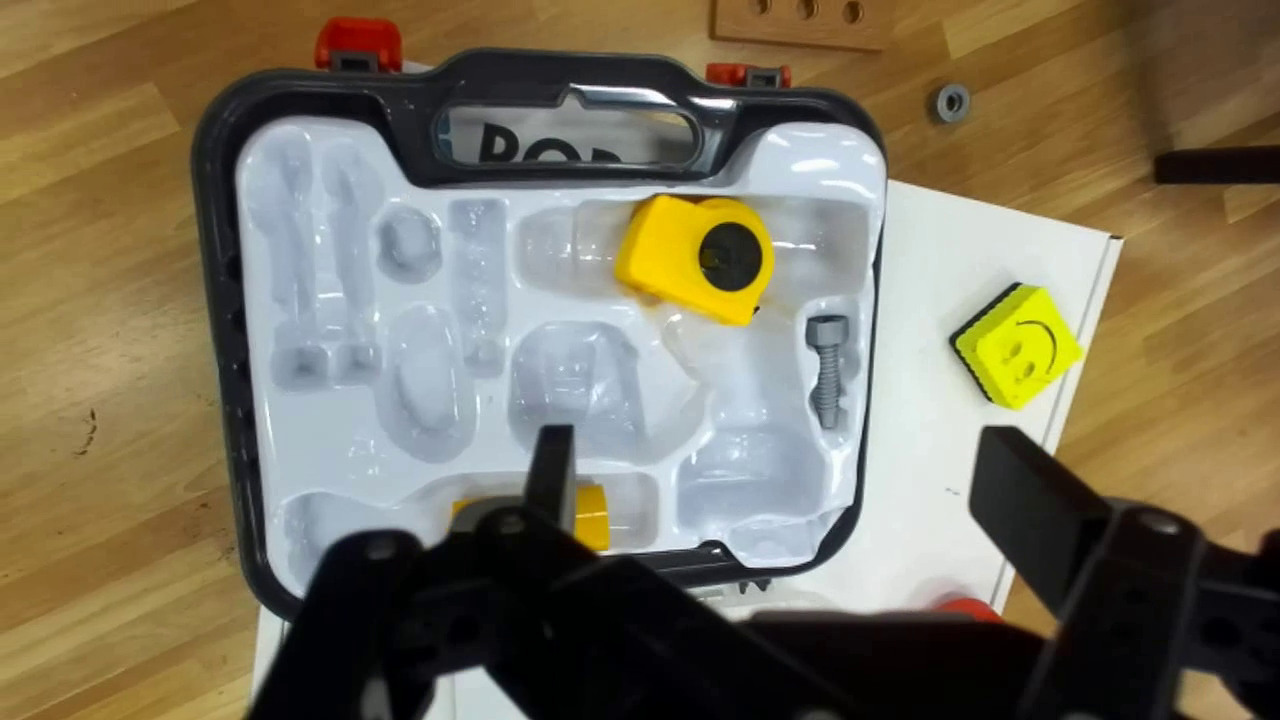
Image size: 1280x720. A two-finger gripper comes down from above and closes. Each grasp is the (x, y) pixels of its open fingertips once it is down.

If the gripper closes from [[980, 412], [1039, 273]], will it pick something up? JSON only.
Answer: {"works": true}

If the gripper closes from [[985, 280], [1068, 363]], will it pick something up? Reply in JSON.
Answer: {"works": true}

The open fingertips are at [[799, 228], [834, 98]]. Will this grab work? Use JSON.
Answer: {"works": true}

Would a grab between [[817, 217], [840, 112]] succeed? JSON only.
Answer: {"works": true}

